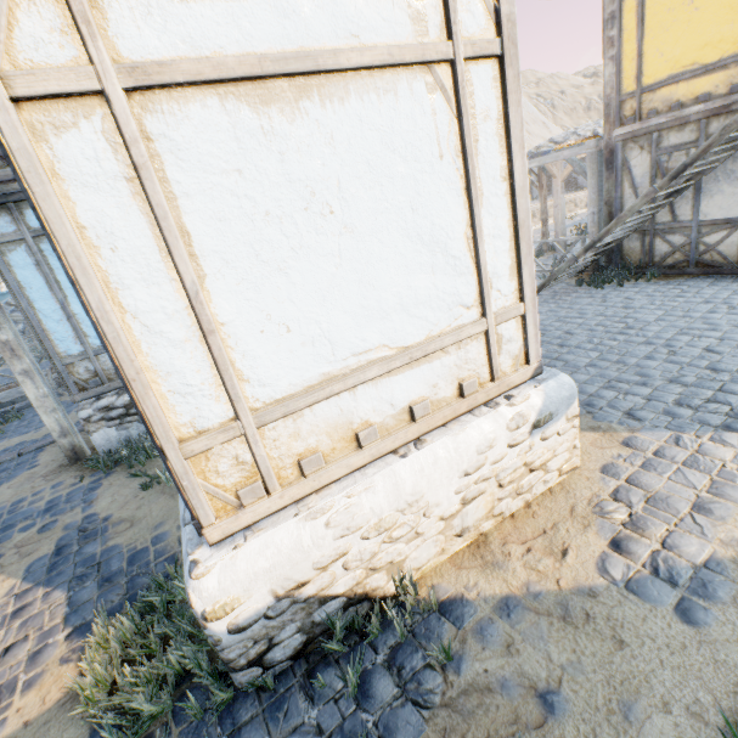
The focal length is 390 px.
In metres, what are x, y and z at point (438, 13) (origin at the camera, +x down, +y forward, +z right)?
(-2.16, 2.38, 0.42)

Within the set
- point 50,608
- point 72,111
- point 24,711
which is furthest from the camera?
point 50,608

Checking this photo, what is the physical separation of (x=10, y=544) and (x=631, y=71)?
41.9 feet

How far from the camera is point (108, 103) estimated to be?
69.7 inches

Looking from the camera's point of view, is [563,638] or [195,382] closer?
[195,382]

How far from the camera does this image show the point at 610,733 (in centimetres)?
195

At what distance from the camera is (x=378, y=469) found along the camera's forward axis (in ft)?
9.06

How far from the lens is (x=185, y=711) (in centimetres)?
237

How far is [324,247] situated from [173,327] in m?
0.98

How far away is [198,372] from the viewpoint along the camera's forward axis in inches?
87.5

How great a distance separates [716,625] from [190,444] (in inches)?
129

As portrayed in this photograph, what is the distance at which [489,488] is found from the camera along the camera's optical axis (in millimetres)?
3182

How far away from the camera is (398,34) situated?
230 centimetres

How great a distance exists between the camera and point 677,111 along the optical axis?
726 centimetres

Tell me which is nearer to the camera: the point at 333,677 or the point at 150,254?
the point at 150,254

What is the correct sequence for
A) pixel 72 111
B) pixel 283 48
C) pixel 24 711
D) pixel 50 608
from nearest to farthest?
1. pixel 72 111
2. pixel 283 48
3. pixel 24 711
4. pixel 50 608

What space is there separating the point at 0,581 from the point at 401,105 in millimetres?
5949

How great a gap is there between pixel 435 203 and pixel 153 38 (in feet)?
5.66

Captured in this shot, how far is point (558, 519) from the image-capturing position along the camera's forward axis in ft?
10.6

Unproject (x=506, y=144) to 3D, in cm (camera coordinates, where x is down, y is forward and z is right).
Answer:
(-162, 282, 99)

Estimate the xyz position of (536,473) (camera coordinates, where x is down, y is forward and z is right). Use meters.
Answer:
(0.93, 3.43, 1.49)

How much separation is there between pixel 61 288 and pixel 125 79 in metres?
5.28

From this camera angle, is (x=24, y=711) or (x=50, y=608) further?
(x=50, y=608)
